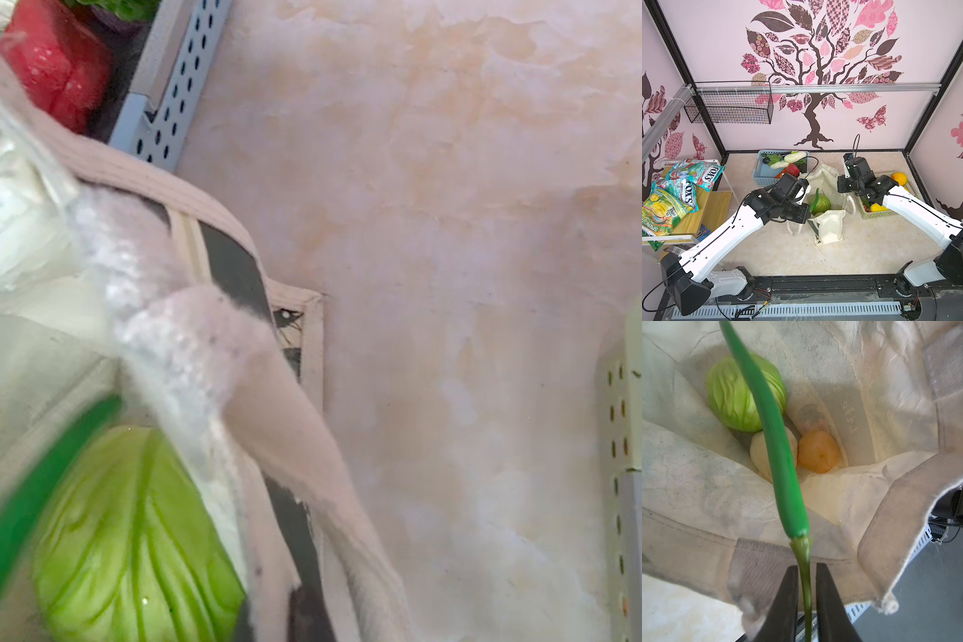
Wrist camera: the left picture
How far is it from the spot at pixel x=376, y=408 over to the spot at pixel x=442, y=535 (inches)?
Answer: Best guess: 2.5 inches.
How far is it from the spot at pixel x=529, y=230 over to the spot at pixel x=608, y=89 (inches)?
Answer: Best guess: 3.7 inches.
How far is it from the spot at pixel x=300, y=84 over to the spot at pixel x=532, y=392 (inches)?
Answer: Best guess: 8.6 inches.
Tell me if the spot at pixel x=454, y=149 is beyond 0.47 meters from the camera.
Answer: No
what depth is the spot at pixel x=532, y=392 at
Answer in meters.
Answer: Depth: 0.308 meters.
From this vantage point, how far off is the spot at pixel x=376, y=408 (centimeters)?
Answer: Around 31.4 centimeters.
